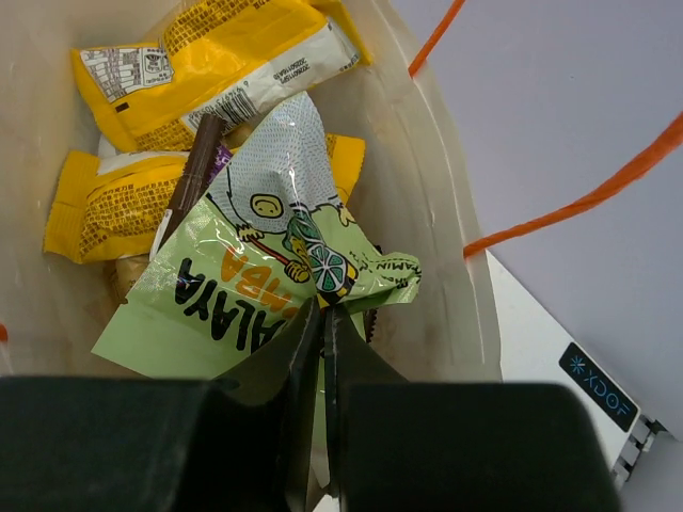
Prompt: Depth to point (453, 270), please. Answer in inches.
Response: Roughly 6.1 in

Prompt: Estimate how far from the lens point (9, 292) is. Answer in inches.
Response: Roughly 5.0 in

Prompt: What's the z-distance of point (96, 444) from the camera in inches?
Response: Roughly 1.2 in

Prompt: please estimate depth for point (649, 100)
Answer in inches.
Response: Roughly 10.3 in

Prompt: Pick the farther one: point (225, 363) or point (518, 85).
Response: Point (518, 85)

Prompt: For this image, determine the depth of point (196, 259). Answer in inches.
Response: Roughly 5.0 in

Prompt: Q: distance between point (649, 100) and point (196, 259) in inches?
Response: Roughly 11.5 in

